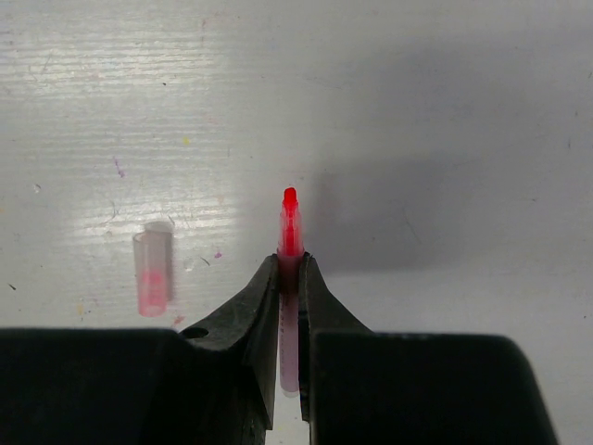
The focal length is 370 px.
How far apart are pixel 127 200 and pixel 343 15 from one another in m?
0.118

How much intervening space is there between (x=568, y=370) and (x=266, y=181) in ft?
0.669

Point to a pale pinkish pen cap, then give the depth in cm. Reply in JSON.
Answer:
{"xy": [152, 272], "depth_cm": 17.2}

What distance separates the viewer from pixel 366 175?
0.161 meters

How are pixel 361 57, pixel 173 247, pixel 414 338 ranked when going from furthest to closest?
pixel 173 247 → pixel 361 57 → pixel 414 338

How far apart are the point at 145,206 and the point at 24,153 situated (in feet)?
0.170

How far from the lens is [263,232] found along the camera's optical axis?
0.551 ft

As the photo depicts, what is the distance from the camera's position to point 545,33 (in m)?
0.145

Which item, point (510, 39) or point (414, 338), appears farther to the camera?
point (510, 39)

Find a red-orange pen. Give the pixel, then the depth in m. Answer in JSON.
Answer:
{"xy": [290, 228], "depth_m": 0.137}

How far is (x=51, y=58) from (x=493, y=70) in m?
0.176

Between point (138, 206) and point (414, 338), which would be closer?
point (414, 338)

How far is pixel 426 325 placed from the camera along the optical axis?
19.1 cm

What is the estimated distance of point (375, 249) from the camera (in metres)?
0.174

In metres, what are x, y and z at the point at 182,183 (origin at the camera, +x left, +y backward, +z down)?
(0.053, -0.158, -0.016)

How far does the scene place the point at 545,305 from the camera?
19.1 cm

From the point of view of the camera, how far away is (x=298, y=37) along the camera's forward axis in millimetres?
141

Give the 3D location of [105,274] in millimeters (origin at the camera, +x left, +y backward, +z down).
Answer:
(94, -171, 26)

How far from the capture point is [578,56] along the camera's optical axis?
0.149 m
